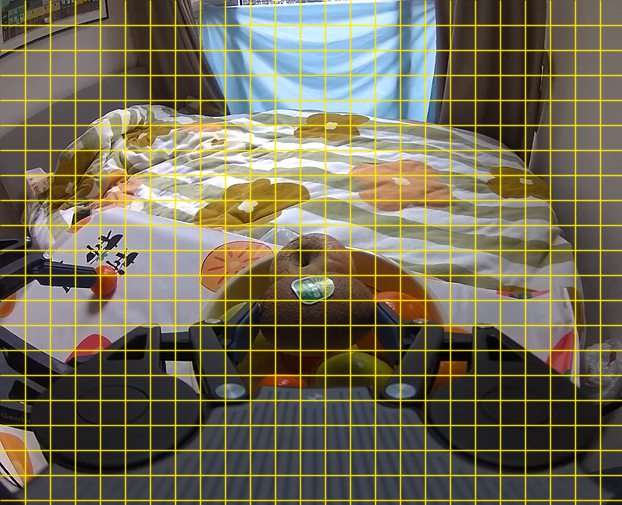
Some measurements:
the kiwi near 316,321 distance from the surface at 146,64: 1.986 meters.
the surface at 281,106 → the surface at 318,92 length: 0.233 meters.
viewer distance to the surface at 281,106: 1.520 meters.
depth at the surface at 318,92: 1.417 meters.
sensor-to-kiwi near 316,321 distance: 0.120 meters.
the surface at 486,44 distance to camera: 0.842 meters.
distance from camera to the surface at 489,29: 0.790 meters.
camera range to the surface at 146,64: 1.354 meters.
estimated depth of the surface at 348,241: 0.601 meters.
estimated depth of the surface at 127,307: 0.273 meters.
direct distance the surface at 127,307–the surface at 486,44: 1.417 meters.
